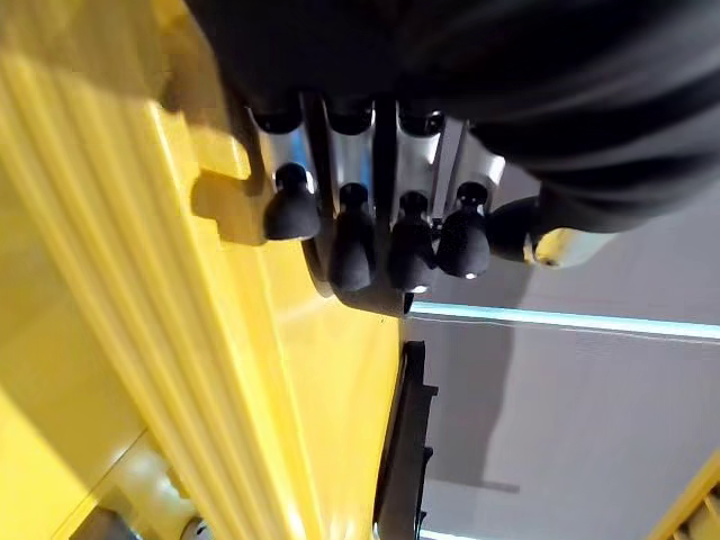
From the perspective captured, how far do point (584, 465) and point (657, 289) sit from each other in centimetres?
62.4

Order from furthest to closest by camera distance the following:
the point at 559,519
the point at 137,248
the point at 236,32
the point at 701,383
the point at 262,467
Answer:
the point at 559,519
the point at 701,383
the point at 262,467
the point at 137,248
the point at 236,32

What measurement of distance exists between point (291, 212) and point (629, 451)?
1.302 meters

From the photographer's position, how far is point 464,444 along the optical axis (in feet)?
3.809

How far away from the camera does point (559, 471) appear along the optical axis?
112.5cm

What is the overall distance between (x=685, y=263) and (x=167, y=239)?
3.136 ft

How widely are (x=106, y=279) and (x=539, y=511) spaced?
154.4 cm

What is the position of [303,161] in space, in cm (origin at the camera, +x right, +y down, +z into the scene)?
(-1.6, -3.2, 8.5)

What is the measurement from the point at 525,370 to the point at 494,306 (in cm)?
22.5

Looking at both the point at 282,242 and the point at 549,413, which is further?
the point at 549,413

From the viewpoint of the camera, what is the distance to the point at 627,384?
907 millimetres

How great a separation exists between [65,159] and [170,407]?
73 mm

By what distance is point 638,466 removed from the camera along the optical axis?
1.039 m

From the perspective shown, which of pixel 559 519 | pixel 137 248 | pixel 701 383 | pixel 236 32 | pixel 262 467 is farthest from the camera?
pixel 559 519

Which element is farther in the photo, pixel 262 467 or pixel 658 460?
pixel 658 460

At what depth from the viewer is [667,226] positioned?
2.294ft

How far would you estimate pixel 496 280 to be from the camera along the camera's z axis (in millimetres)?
840

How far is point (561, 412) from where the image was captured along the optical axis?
3.283ft

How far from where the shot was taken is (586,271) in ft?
2.559

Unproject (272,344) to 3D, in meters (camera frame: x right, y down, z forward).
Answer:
(-0.029, 0.016, 0.104)

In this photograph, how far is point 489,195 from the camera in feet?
0.302

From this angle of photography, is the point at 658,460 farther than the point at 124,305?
Yes

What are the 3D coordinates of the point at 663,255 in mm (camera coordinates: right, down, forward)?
(610, -76, 733)
